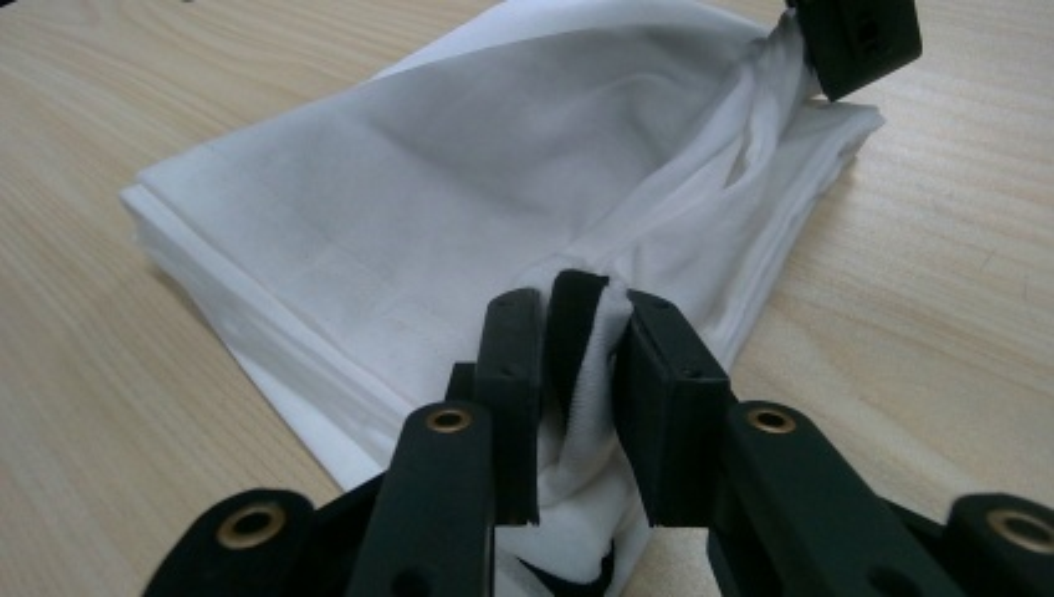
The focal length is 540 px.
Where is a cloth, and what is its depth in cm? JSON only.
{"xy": [597, 138], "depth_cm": 17.4}
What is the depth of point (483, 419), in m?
0.07
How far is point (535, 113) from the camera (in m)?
0.18
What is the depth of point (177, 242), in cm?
14.8
